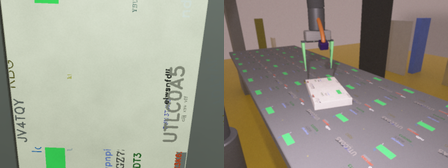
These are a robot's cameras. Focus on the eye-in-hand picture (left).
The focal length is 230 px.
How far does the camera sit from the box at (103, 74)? Its depth is about 15.8 cm.
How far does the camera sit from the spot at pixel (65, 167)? Its depth is about 17.9 cm.
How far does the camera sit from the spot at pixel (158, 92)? Its depth is about 16.0 cm.
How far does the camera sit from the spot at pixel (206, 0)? Its depth is about 14.3 cm.
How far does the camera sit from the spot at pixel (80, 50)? Its depth is about 15.5 cm.
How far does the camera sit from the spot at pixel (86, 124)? Its depth is about 16.9 cm.
